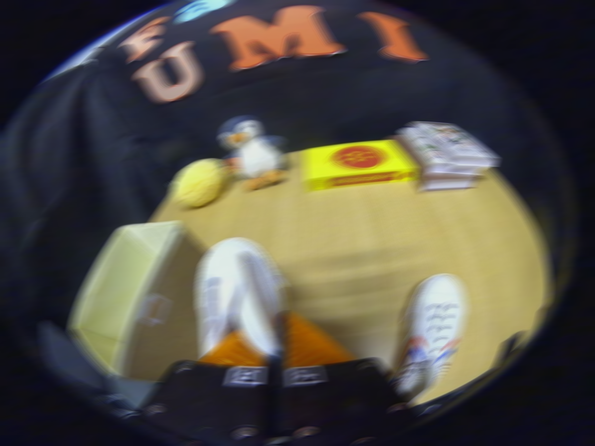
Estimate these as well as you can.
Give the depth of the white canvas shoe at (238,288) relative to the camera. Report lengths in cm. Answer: 12
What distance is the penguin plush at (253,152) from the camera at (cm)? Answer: 49
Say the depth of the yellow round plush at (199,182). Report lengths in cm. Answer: 49
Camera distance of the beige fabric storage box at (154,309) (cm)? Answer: 17
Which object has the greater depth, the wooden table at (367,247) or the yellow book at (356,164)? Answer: yellow book
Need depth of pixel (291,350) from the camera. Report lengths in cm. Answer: 9
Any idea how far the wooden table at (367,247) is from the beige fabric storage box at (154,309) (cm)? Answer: 34
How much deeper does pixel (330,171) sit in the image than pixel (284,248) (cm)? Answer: 8
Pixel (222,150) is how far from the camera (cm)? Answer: 80
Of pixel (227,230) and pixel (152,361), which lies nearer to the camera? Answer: pixel (152,361)
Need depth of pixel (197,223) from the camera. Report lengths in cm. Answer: 50
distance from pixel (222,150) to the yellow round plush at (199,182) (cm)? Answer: 40
